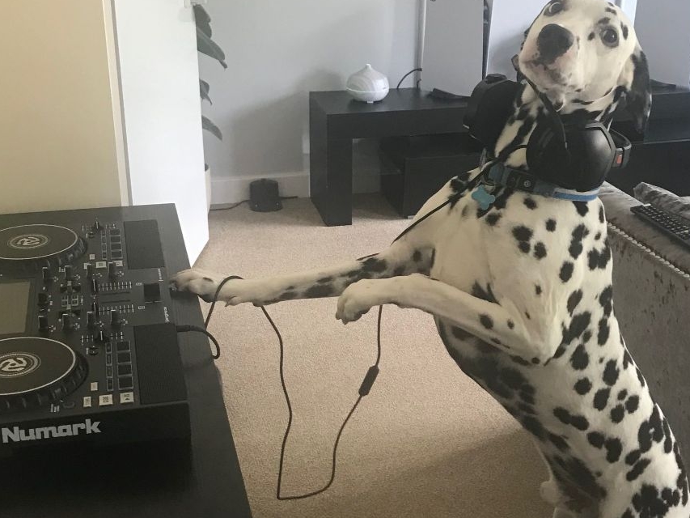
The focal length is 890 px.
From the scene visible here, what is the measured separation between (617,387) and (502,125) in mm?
466

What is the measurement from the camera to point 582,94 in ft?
4.29

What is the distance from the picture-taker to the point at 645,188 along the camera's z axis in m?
2.22

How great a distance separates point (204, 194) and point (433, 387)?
1.27m

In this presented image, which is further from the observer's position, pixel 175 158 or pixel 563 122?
pixel 175 158

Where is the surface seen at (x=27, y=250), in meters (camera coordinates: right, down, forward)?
(-0.65, -0.02, 1.84)

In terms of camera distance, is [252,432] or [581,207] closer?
[581,207]

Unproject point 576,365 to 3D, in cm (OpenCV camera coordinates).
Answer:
(36, 17, 140)

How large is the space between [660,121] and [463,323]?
3.44 metres

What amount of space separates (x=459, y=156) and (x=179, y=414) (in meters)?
2.76

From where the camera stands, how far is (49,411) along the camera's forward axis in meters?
1.31

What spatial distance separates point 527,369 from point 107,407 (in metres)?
0.64

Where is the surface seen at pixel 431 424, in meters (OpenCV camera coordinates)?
(0.25, 0.47, 2.54)

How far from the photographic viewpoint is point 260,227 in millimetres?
3867

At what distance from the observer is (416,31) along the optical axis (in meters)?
4.17

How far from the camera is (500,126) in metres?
1.41

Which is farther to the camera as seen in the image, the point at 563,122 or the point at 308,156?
the point at 308,156

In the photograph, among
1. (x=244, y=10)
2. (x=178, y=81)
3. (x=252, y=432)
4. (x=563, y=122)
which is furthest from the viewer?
(x=244, y=10)

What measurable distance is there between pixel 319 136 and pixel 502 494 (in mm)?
2081

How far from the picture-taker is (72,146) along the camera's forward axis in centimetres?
223

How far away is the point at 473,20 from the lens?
151 inches

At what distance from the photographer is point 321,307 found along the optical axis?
320cm

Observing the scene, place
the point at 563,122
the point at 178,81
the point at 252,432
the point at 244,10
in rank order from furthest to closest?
1. the point at 244,10
2. the point at 178,81
3. the point at 252,432
4. the point at 563,122
